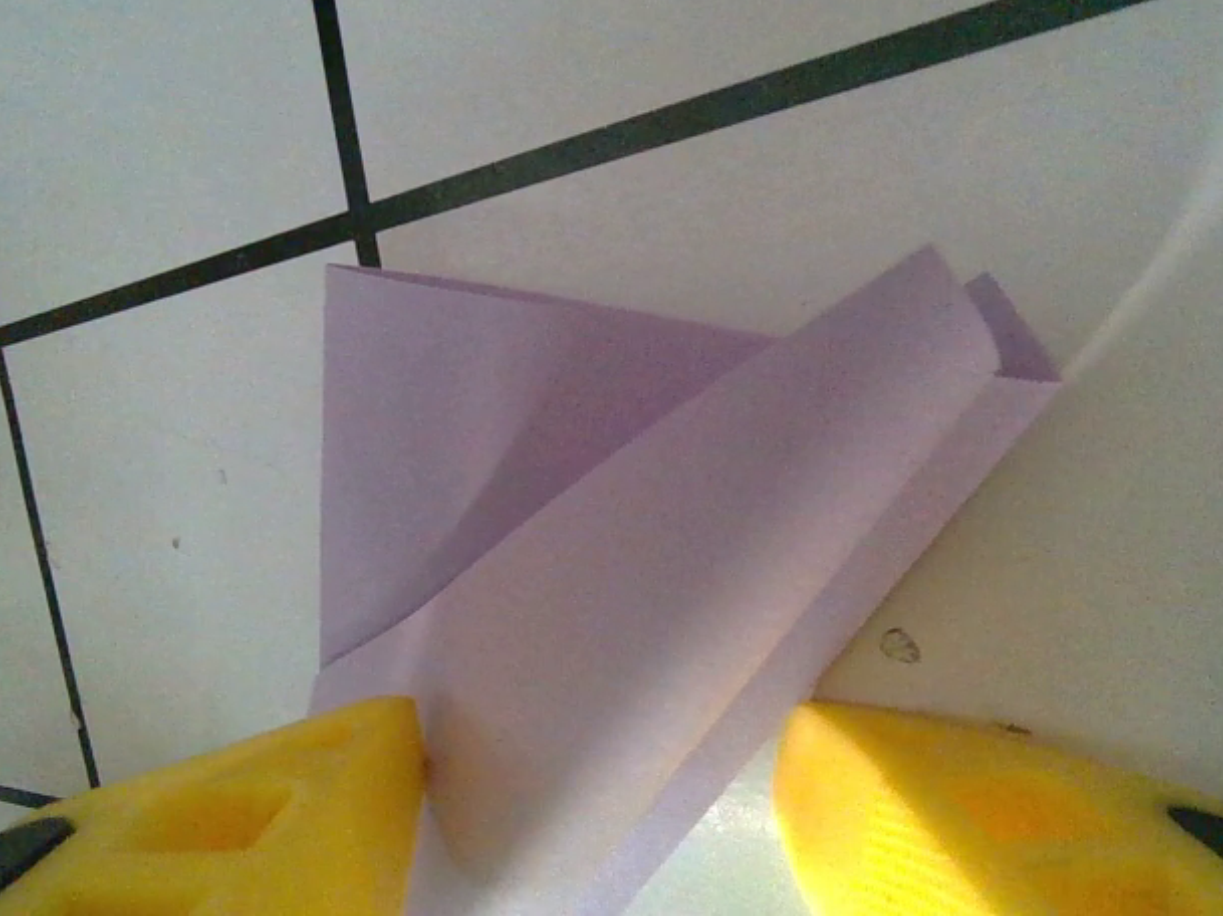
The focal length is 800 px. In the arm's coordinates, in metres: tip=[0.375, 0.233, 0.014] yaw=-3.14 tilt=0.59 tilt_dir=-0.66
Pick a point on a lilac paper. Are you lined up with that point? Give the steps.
Lilac paper: pixel (607, 659)
Where the gripper would land: (609, 735)
Gap right in the picture ≈ 0.001 m
Gap up in the picture ≈ 0.010 m
Picture right, in the arm's axes = (cos(yaw), sin(yaw)) = (cos(-3.14), sin(-3.14)) = (-1.000, -0.002)
Picture up, in the arm's axes = (-sin(yaw), cos(yaw)) = (0.002, -1.000)
Move = gap right · picture right + gap up · picture up = 0.001 · (-1.000, -0.002) + 0.010 · (0.002, -1.000) = (-0.001, -0.010) m
Target = tip + move = (0.375, 0.233) + (-0.001, -0.010) = (0.374, 0.223) m
Distance to move = √((-0.001)² + (-0.010)²) = 0.010 m
Lined up (within 0.02 m)? 0.010 < 0.02, so yes
